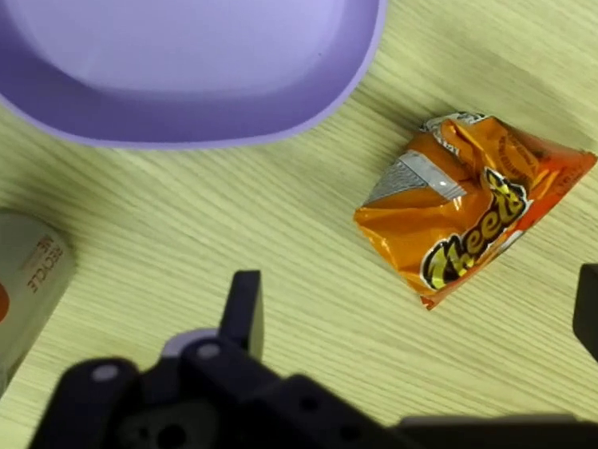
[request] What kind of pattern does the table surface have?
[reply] It has a pale, streaky wood-grain pattern.
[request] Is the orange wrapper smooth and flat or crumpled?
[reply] The orange wrapper is crumpled.
[request] If I drew a straight line from the orange snack bag at (473, 207) to the table at (288, 224), how long would it be in mm? No need to be exact. Spell it out.
[reply] One hundred nine millimetres
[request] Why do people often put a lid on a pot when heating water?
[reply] A lid keeps heat in, so the water boils sooner.
[request] Please estimate how far the purple tray at (178, 31) lies from pixel (168, 270). I need it in mm. No need to be exact. Spell it out.
[reply] One hundred thirty millimetres
[request] How far from the camera would you say pixel (210, 57) is in mm? No need to be exact. Spell it out.
[reply] Two hundred seventy-seven millimetres
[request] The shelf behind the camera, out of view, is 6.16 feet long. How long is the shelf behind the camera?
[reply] The shelf is 6.16 feet long.
[request] Depth estimate for the table at (288, 224), please. I need it in mm. No need to be exact. Spell it out.
[reply] Three hundred nineteen millimetres
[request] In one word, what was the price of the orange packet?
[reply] Unknown
